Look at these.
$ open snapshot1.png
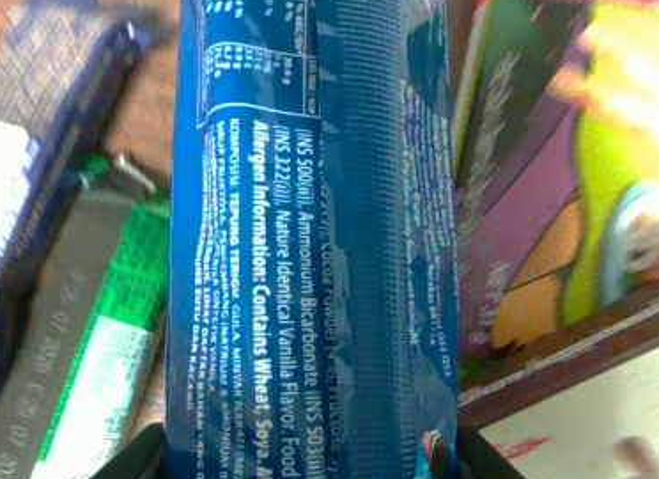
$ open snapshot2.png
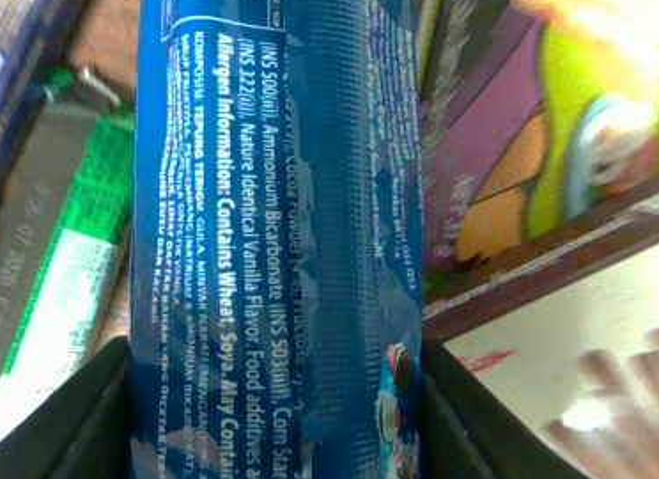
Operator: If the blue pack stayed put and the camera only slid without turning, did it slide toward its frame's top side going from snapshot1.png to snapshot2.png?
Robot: no
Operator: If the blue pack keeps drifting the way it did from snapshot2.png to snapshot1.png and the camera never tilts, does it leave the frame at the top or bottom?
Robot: bottom
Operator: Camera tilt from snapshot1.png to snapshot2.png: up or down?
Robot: down
